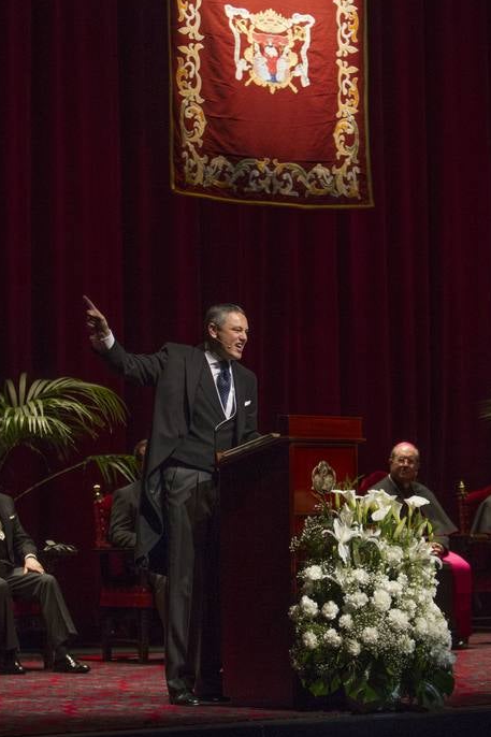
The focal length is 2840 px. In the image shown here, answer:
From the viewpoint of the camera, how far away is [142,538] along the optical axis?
27.7 feet

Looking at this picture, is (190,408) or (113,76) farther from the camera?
(113,76)

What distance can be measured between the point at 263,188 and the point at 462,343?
264cm

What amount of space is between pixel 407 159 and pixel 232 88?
241cm

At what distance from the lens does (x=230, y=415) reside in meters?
8.66

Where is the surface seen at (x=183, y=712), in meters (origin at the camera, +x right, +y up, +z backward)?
(-0.17, -0.93, -7.65)

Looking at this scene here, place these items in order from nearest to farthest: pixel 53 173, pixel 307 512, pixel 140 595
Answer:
pixel 307 512 → pixel 140 595 → pixel 53 173

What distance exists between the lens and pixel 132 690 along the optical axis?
9633 mm

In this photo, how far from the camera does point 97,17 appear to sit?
51.3 feet

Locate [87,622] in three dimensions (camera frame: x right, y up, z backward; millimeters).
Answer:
(-835, -1343, -14988)

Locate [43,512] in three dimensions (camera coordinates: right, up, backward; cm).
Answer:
(-107, -77, -1509)

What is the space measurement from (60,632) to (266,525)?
4183mm

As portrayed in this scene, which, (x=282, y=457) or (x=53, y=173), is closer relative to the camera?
(x=282, y=457)

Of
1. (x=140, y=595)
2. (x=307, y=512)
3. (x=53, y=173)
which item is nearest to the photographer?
(x=307, y=512)

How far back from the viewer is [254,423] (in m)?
8.73

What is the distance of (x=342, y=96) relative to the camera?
1602cm

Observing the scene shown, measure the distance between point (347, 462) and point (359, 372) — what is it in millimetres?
9201

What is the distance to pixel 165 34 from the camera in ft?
52.9

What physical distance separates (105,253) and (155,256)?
2.05 ft

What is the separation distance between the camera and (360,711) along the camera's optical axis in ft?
23.8

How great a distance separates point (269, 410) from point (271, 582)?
8735 millimetres

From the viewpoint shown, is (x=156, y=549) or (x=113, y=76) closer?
(x=156, y=549)

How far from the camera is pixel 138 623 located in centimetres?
1312
